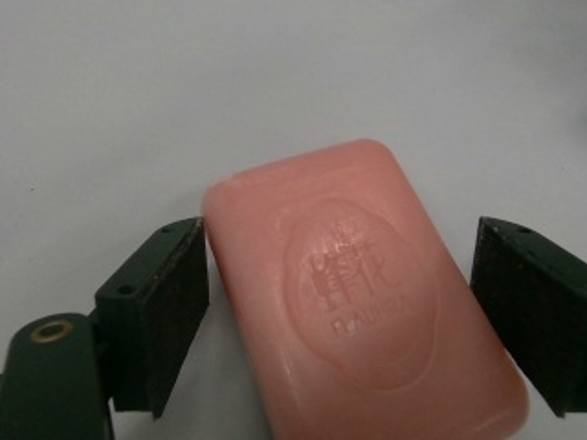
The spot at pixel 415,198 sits 10.0 cm from the camera.
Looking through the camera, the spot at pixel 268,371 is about 8.1 cm away.
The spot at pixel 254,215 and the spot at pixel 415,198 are 4.1 cm apart.
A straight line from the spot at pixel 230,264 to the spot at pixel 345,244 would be 2.7 cm long.
